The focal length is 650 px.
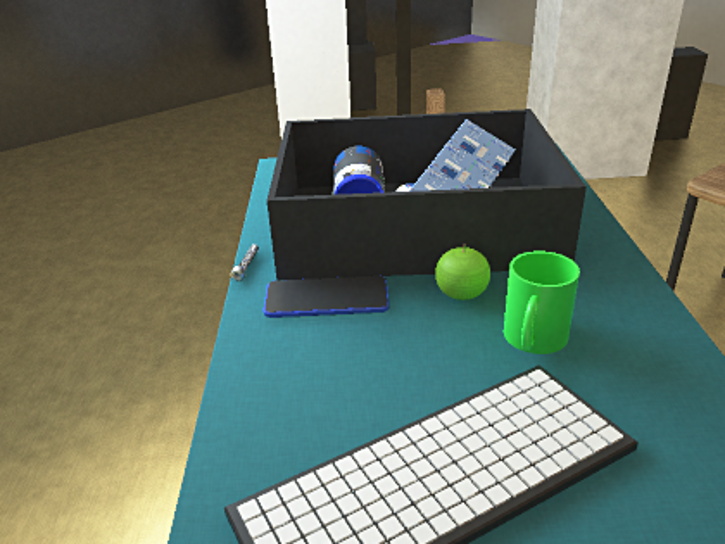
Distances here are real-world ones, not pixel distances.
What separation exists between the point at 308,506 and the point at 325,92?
2090mm

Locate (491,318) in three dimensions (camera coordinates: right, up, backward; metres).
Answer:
(0.156, -0.056, -0.800)

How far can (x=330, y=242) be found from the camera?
86.1 centimetres

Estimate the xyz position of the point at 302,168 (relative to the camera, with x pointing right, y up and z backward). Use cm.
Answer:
(-10.2, 17.7, -111.6)

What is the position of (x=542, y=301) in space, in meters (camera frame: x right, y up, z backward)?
(0.192, -0.031, -0.703)

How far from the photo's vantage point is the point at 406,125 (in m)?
1.079

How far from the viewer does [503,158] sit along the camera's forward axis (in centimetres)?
97.8

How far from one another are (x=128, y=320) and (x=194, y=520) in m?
1.722

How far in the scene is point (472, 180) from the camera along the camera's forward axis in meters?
0.948

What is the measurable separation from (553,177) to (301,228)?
366mm

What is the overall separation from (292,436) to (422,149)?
0.610 m

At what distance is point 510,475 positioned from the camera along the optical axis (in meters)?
0.578

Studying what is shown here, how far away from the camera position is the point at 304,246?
86.3 cm

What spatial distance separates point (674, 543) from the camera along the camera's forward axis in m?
0.534

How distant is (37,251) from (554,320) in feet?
7.926

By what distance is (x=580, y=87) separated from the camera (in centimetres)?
272.9

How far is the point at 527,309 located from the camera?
686 millimetres
